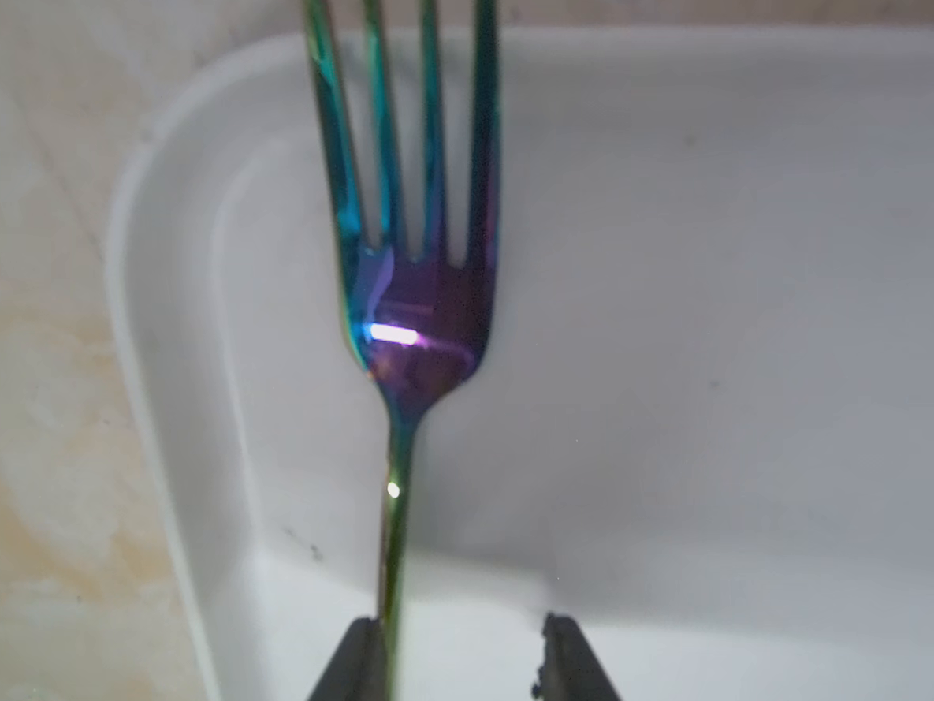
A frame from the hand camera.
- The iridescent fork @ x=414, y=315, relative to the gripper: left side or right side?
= left
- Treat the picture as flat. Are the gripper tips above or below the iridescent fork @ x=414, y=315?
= below
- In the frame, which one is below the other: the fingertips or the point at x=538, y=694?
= the point at x=538, y=694
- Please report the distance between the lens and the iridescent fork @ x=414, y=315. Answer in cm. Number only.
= 7.4
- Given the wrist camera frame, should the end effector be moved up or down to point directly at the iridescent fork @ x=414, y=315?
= up
